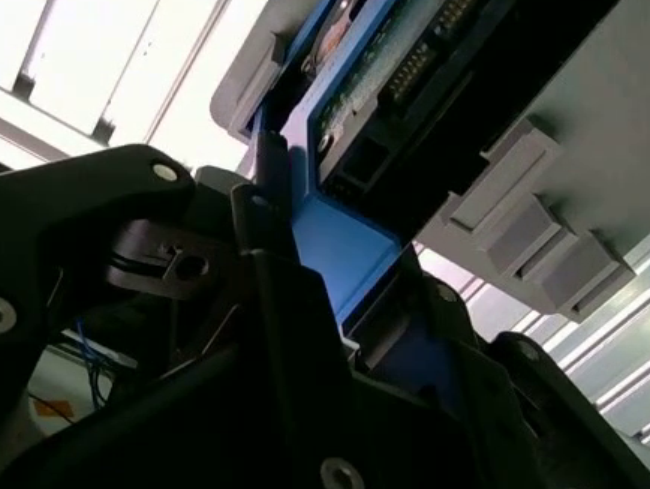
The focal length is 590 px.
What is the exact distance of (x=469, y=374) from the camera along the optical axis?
9.7 centimetres

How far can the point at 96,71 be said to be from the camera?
25.2 cm

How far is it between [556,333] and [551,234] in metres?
0.09

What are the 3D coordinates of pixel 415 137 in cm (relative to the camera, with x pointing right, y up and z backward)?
(1.7, 2.0, -11.2)

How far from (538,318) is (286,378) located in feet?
0.93

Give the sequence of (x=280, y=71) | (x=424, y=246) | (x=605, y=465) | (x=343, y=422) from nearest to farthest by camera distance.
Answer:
(x=343, y=422) < (x=605, y=465) < (x=280, y=71) < (x=424, y=246)

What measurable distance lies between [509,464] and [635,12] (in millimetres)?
219

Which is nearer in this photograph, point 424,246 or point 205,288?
point 205,288

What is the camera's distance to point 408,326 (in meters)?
0.12

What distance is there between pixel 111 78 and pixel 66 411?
1.28 metres

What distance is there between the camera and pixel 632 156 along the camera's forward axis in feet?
0.90

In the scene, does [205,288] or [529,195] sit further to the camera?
[529,195]

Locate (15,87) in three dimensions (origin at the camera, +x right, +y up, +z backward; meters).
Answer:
(-0.141, 0.071, -0.256)

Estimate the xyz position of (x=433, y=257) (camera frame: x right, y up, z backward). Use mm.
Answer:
(54, -6, -306)

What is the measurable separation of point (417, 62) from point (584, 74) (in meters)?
0.17

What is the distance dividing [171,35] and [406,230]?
0.560 ft

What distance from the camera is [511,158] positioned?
26.4 cm

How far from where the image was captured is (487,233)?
0.930ft

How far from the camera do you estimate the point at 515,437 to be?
0.288 ft

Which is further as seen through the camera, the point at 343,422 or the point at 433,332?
the point at 433,332

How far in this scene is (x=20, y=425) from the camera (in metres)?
0.07

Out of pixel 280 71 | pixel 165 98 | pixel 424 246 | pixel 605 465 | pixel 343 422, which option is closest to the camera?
pixel 343 422

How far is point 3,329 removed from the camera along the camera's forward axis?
0.206ft
